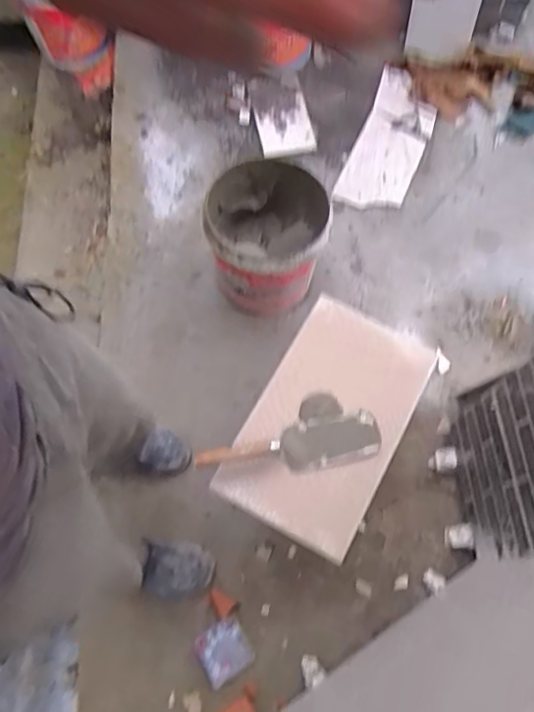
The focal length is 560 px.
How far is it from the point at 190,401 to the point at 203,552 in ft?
1.35

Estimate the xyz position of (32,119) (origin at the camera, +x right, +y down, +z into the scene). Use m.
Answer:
(-0.874, -0.886, 2.120)

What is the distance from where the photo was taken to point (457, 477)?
1.41 metres

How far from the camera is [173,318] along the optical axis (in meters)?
1.60

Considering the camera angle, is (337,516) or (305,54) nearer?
(337,516)

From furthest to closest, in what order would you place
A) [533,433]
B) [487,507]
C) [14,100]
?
[14,100]
[487,507]
[533,433]

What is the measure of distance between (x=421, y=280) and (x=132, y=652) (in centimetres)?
127.4

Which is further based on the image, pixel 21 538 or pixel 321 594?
pixel 321 594

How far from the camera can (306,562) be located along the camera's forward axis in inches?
54.68

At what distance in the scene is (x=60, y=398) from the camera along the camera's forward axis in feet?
2.03

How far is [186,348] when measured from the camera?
158.5cm

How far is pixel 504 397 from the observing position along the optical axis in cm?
112.9

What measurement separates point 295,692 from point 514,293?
48.85 inches

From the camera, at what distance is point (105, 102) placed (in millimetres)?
2151

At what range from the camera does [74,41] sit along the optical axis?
2.01 meters

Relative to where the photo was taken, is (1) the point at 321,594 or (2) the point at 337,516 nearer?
(2) the point at 337,516

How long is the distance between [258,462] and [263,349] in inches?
19.33

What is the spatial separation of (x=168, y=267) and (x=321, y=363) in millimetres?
702

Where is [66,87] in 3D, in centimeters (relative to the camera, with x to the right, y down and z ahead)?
(-75.8, -101.5, 213.9)

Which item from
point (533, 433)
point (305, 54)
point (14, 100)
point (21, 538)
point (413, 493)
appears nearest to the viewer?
point (21, 538)

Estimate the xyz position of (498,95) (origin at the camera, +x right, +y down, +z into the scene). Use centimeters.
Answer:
(78.8, -88.6, 186.3)

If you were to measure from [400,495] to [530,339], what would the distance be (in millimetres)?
599

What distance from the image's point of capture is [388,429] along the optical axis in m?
1.13
